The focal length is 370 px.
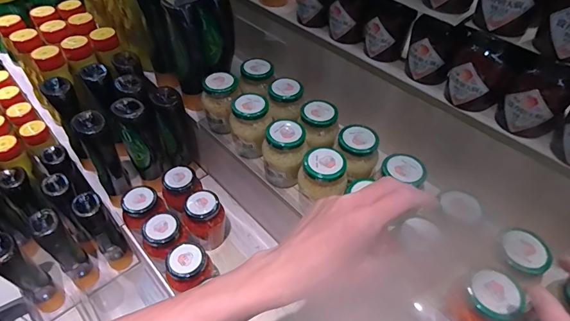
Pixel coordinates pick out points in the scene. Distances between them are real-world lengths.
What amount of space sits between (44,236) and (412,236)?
61.7 centimetres

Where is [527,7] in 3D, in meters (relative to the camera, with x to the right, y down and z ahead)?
(0.259, -0.164, 0.394)

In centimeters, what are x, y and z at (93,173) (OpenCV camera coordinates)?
(-43.0, 3.0, 82.7)

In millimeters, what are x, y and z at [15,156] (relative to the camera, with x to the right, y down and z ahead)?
(-589, -9, 806)

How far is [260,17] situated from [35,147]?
1.895ft

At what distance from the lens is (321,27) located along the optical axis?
0.64m

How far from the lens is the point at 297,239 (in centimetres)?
32.2

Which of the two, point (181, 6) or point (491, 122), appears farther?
point (181, 6)

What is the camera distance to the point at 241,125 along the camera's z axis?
0.60 metres

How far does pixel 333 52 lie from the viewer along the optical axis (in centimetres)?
65.1

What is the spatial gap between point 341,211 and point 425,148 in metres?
0.32

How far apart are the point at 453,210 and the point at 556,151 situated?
14.0 centimetres

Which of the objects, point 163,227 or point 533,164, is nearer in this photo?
point 533,164

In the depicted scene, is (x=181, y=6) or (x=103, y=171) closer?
(x=181, y=6)

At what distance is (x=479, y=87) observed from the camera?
470mm

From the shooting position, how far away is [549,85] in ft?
1.37

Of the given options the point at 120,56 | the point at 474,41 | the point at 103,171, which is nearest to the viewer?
the point at 474,41

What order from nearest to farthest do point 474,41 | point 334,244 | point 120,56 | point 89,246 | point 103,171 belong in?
point 334,244 < point 474,41 < point 103,171 < point 120,56 < point 89,246

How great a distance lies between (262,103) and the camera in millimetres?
593

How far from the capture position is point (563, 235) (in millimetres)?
482

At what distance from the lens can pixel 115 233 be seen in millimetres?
748

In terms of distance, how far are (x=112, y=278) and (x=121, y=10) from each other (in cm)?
58.9

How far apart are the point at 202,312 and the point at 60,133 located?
2.730 feet
